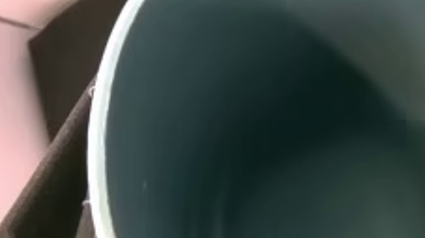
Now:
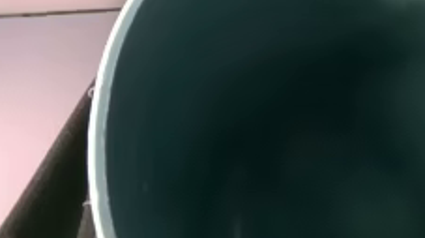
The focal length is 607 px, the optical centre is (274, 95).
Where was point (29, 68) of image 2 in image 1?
out of view
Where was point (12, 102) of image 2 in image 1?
out of view
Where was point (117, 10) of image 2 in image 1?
[20, 23]
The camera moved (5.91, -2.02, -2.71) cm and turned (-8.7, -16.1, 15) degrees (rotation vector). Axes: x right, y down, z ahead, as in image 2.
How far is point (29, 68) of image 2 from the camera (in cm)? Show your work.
Same point in image 1: out of view, so can't triangulate
Estimated depth ≈ 47.1 cm
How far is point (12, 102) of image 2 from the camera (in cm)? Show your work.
Same point in image 1: out of view, so can't triangulate
Estimated depth ≈ 45.1 cm
